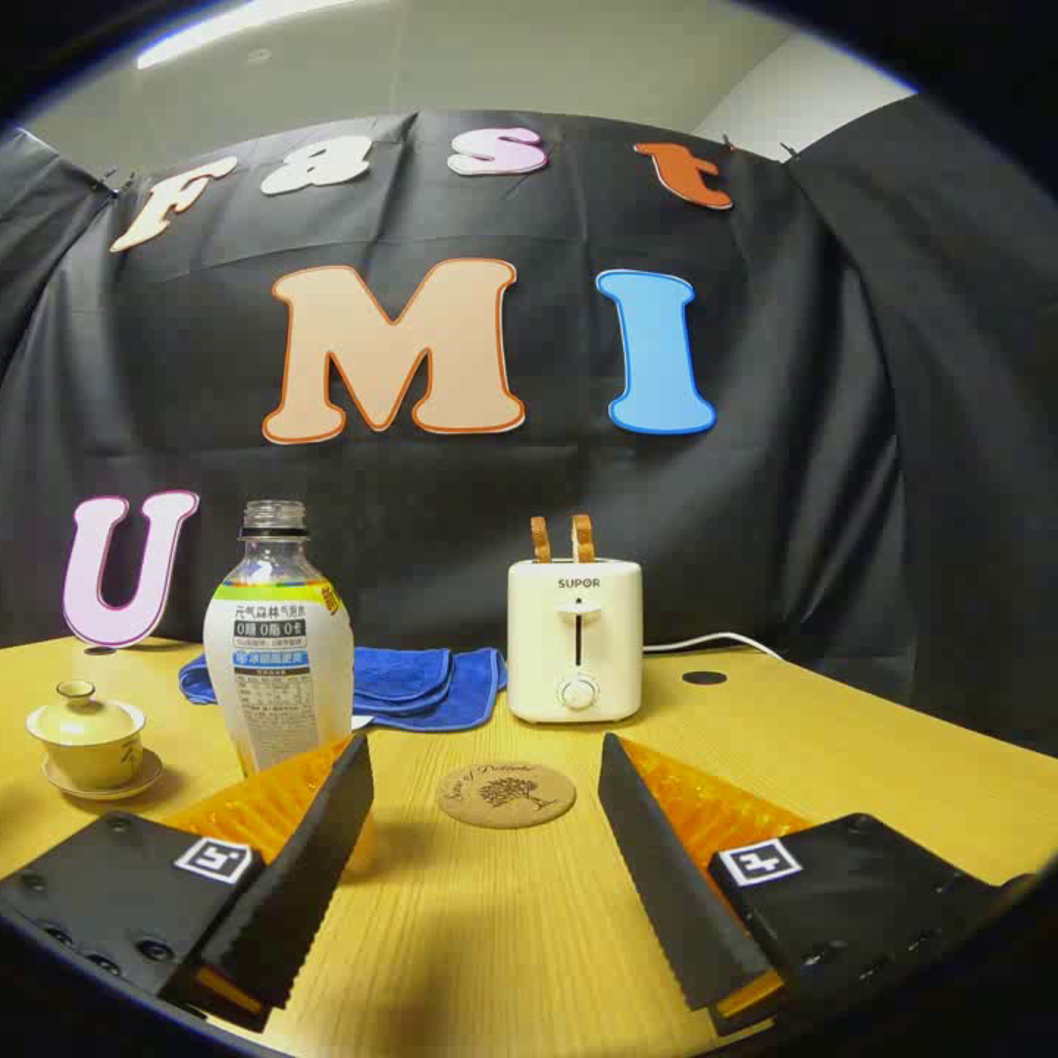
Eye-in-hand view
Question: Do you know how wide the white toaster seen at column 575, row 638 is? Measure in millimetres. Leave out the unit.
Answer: 124

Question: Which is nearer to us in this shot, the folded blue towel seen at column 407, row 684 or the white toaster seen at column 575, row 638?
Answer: white toaster

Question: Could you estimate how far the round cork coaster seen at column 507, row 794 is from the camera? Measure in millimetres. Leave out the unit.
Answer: 281

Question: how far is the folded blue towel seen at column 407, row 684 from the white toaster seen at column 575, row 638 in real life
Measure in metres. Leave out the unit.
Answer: 0.196

